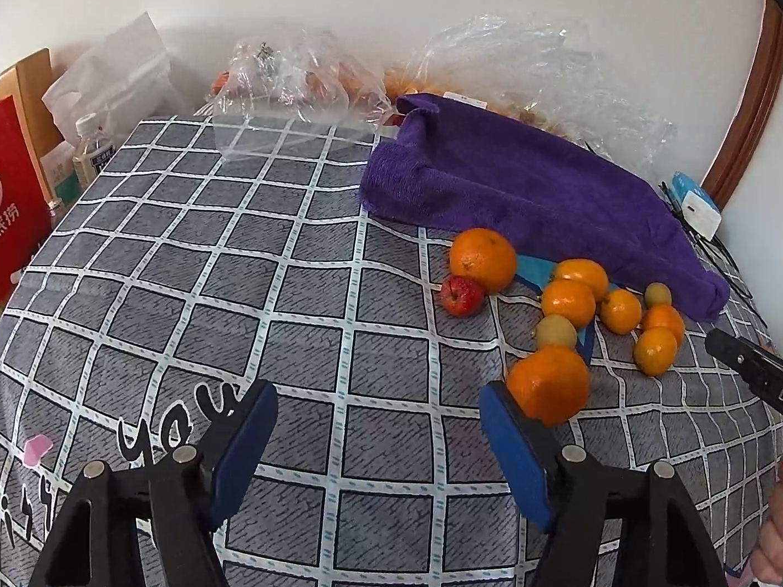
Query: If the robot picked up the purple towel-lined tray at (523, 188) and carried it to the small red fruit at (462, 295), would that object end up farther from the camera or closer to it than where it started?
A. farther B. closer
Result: B
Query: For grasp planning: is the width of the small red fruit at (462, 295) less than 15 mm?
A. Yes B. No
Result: B
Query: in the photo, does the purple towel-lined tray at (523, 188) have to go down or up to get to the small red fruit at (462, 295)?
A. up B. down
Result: B
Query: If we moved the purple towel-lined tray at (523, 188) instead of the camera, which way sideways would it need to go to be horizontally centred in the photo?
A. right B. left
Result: B
